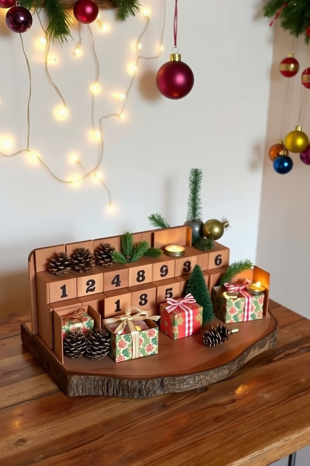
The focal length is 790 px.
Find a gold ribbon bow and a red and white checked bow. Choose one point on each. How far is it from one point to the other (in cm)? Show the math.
Gold ribbon bow: at (131, 325), depth ≈ 123.0 cm
Red and white checked bow: at (243, 294), depth ≈ 133.8 cm
Gap in the image plane ≈ 19.2 cm
Depth gap = 133.8 − 123.0 = 10.8 cm
Straight-line distance = √(gap in the image plane² + depth gap²) = √(19.2² + 10.8²) = 22.0 cm
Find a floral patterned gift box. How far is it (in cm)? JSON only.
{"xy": [132, 335], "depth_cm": 121.7}
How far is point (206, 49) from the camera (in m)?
1.633
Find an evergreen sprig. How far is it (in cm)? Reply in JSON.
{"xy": [194, 195], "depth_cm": 147.6}
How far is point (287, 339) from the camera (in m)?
1.360
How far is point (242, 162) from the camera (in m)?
1.792
